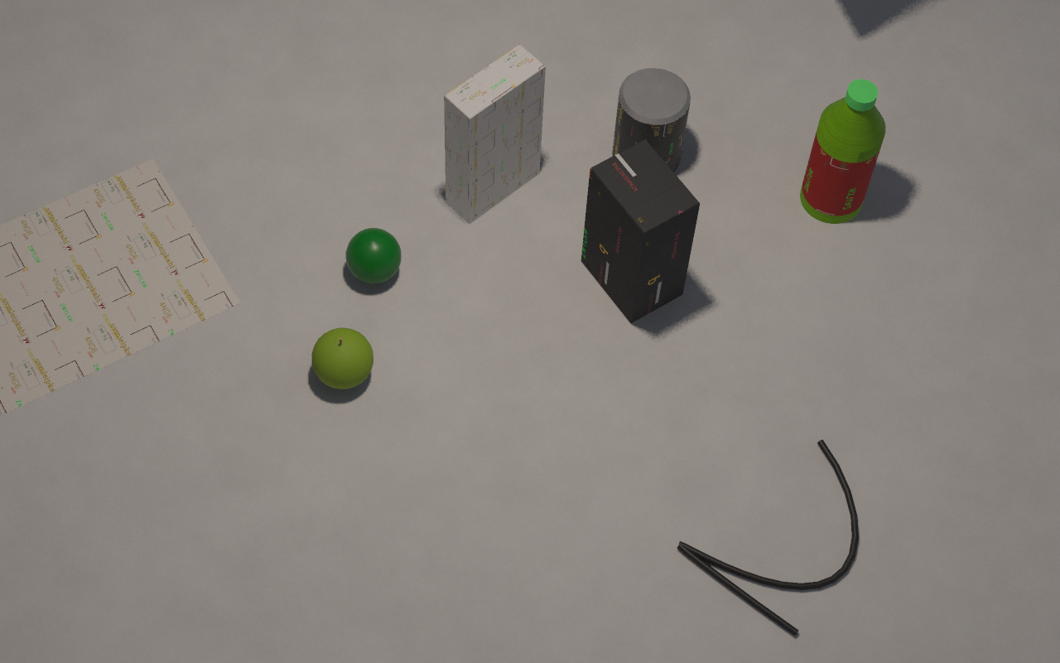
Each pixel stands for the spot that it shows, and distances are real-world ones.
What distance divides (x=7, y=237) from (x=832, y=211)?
861mm

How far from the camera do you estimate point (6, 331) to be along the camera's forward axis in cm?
183.2

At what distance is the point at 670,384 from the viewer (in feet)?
5.98

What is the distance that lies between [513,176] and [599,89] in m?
0.17

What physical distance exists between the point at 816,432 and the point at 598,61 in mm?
508

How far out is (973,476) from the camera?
1.78 metres

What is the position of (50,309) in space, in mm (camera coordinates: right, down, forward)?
(-487, -22, 1846)

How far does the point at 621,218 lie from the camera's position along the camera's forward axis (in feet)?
5.73

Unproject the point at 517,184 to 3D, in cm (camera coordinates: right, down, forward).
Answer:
(-1.4, -15.6, 193.2)

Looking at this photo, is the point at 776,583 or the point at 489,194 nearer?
the point at 776,583

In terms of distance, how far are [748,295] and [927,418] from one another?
8.71 inches

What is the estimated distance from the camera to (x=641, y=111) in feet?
6.11

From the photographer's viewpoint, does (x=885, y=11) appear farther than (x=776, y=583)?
Yes

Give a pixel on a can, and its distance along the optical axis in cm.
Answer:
(652, 113), 186.0 cm

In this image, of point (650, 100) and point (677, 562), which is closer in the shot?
point (677, 562)

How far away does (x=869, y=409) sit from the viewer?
1815mm

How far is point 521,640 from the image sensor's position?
1678 millimetres

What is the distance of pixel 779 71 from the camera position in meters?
2.04
